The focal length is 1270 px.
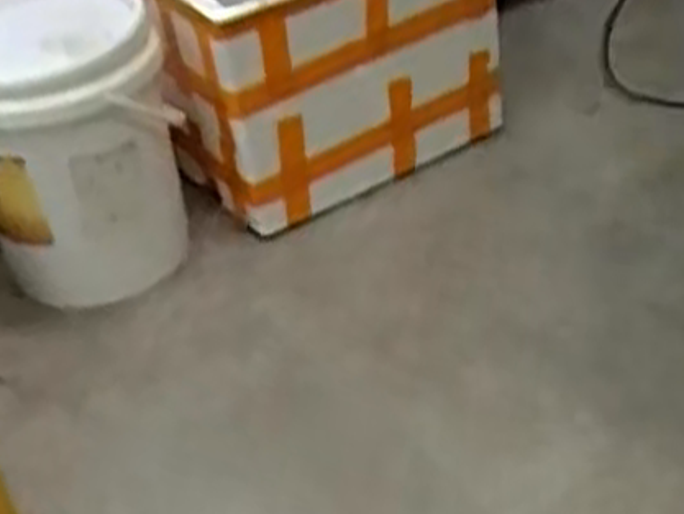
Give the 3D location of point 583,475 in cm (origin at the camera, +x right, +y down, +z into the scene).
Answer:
(28.4, 25.7, 146.6)

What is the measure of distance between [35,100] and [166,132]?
0.832 feet

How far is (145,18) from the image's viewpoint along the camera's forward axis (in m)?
1.828

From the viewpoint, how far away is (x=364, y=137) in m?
1.900

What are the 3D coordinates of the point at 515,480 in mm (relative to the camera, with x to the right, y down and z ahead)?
(189, 243, 1361)

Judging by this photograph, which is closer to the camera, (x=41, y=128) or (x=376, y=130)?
(x=41, y=128)

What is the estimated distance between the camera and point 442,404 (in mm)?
1481

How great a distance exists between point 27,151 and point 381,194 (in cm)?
52.1

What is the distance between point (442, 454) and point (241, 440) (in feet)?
0.878

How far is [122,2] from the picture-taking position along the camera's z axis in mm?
1845

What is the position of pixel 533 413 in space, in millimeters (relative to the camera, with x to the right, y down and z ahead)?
(244, 198, 1594)

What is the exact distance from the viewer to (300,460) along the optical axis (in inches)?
58.18

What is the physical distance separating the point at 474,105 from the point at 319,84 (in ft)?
0.981

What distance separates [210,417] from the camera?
1589 mm

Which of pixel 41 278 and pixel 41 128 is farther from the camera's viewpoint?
pixel 41 278

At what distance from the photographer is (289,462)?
4.861ft

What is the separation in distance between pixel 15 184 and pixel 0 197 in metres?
0.041

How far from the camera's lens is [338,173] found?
1984mm

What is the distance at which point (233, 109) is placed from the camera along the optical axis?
184.0 cm

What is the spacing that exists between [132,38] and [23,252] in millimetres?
329
